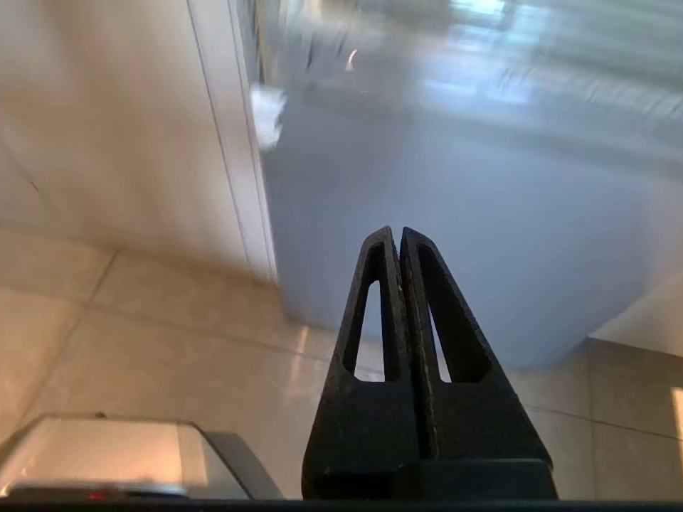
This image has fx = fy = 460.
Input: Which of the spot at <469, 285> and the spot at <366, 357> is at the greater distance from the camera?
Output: The spot at <366, 357>.
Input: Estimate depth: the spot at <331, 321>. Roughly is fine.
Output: Approximately 1041 millimetres.
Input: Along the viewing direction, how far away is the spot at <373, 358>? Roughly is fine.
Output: Approximately 1029 millimetres.
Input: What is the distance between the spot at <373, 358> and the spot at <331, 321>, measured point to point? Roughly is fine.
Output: Approximately 126 millimetres.
